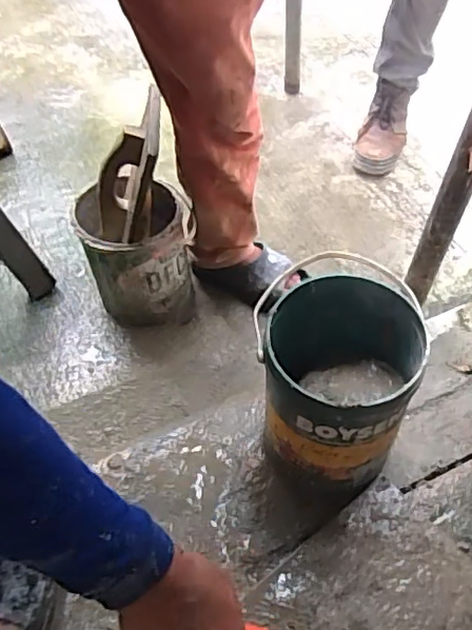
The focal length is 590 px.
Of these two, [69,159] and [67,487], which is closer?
[67,487]

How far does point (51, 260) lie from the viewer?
119.3 centimetres

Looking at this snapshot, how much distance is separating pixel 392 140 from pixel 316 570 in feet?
3.457

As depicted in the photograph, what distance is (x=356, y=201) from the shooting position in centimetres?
130.1

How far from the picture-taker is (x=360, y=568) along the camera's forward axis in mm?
612

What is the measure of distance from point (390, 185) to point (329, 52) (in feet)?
1.856

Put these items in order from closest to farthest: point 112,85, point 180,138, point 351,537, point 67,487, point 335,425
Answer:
point 67,487 < point 335,425 < point 351,537 < point 180,138 < point 112,85

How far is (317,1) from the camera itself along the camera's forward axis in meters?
1.842

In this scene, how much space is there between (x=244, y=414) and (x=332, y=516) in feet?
0.588

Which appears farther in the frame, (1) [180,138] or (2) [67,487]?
(1) [180,138]

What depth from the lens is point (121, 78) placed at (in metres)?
1.611

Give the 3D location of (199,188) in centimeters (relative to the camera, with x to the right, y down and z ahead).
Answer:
(-4.8, -18.8, 93.6)

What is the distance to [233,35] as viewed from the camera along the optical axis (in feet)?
2.219

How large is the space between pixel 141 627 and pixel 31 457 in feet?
0.588

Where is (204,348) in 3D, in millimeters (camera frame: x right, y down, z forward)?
(-50, 63, 1068)

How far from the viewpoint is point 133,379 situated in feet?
3.384

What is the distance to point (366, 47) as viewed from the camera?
5.623 ft

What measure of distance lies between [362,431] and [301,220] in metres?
0.770

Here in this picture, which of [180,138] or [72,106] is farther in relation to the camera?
[72,106]

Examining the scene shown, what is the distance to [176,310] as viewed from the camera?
1107 millimetres

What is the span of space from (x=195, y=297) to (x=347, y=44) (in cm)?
101.3

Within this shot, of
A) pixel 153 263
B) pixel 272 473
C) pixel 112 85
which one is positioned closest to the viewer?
pixel 272 473

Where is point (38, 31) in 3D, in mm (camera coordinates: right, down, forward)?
(-493, -725, 1717)
